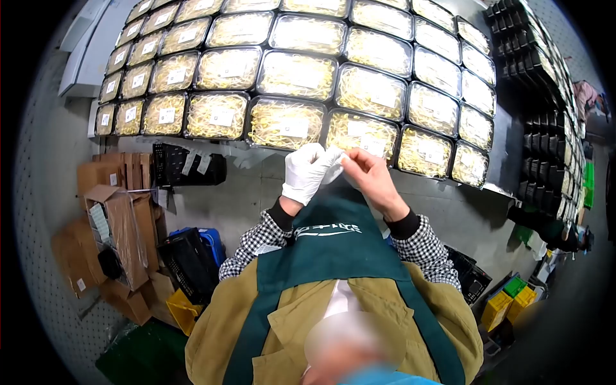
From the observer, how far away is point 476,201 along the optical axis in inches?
59.89

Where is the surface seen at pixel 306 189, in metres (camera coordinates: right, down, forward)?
(-0.020, -0.009, 0.316)

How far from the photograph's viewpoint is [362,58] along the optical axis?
1.290ft

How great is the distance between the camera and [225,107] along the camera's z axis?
1.346 ft

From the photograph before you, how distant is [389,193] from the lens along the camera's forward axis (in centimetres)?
31.0

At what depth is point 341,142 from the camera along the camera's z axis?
44.3cm

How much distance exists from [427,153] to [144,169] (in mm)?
1838

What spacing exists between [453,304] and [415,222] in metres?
0.173

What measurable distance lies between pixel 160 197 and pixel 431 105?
1767mm

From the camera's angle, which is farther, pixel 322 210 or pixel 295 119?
pixel 322 210

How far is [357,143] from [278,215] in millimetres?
241

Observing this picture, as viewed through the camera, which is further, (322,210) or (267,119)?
(322,210)

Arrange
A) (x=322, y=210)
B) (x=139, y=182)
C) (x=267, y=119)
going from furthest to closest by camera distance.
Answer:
(x=139, y=182) > (x=322, y=210) > (x=267, y=119)

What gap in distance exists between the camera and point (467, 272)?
775 mm

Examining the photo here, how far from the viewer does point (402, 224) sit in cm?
34.2

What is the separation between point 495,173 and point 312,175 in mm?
836

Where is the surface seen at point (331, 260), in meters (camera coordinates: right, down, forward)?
(0.019, 0.092, 0.270)

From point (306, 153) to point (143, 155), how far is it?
172.8cm

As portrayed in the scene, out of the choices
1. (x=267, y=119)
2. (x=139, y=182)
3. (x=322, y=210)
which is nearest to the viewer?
(x=267, y=119)

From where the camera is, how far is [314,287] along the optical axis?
0.233 m

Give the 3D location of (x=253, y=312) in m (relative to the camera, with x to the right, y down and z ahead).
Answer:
(-0.081, 0.146, 0.207)

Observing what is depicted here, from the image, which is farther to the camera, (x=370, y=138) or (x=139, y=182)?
(x=139, y=182)

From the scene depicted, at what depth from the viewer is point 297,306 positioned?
194 millimetres
